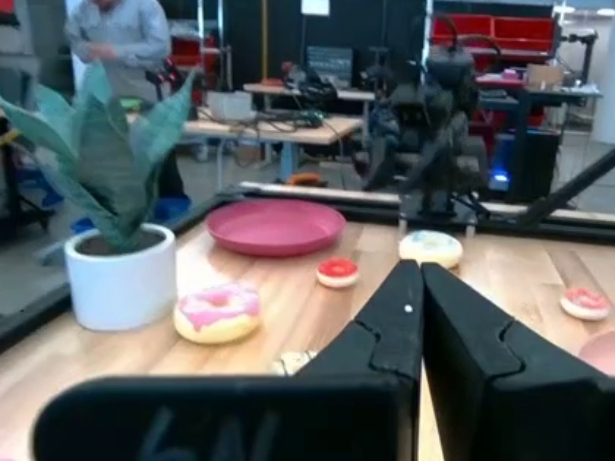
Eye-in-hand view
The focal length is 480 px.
- How far must the end effector move forward until its tips are level with the pink donut at x=217, y=315? Tell me briefly.
- About 11in.
- Could you tell me the side and height adjustment to line the gripper up with the pink donut at x=217, y=315? Answer in a sentence.
- Translate 6in to the left and 7in down.
